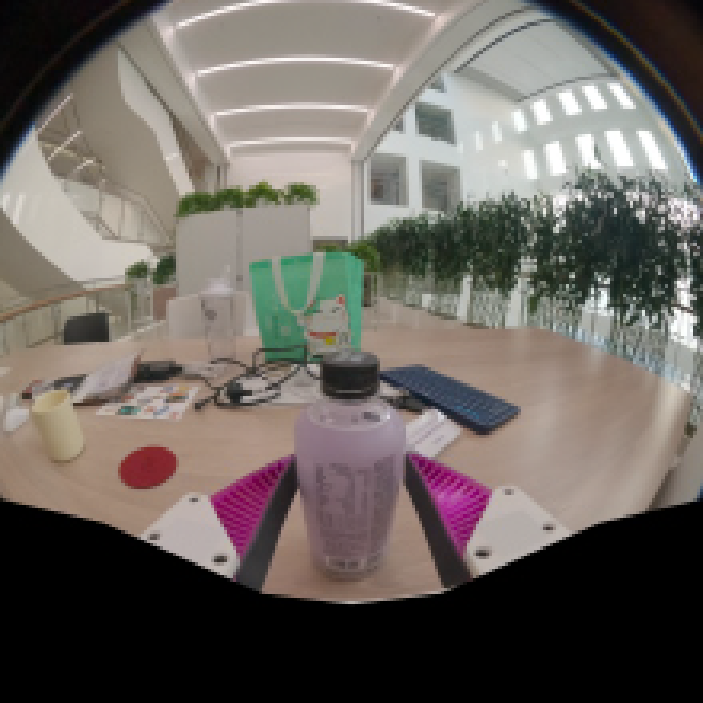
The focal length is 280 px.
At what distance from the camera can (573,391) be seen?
0.48 meters

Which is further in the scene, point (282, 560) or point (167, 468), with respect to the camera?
point (167, 468)

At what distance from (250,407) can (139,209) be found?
21.124 ft

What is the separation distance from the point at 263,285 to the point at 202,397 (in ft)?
1.02

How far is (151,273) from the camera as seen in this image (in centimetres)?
277.3

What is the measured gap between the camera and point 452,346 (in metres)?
0.86

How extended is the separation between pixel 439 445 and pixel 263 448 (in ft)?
0.75

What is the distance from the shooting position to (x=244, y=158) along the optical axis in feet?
17.04

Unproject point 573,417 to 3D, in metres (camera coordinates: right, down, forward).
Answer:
(0.407, 0.121, 0.377)

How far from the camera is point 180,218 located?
98.73 inches

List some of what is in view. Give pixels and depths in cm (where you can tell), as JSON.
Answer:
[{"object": "white cup", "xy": [62, 426]}, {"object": "light wooden table", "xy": [538, 442], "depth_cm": 32.5}, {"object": "clear plastic water bottle", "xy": [349, 480]}, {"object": "red disc", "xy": [148, 468], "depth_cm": 25.6}, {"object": "blue keyboard", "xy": [452, 397], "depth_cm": 46.8}, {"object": "planters", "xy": [487, 247]}]

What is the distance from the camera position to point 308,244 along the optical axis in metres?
2.95

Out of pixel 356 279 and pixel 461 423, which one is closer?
pixel 461 423

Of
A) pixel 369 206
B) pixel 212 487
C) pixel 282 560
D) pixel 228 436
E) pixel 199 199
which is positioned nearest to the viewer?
pixel 282 560

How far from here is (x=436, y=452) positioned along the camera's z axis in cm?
32.4

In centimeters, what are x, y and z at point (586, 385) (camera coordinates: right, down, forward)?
(59.8, 8.7, 51.2)

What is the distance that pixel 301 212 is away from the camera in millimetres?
2836

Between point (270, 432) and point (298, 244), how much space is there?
9.530 feet
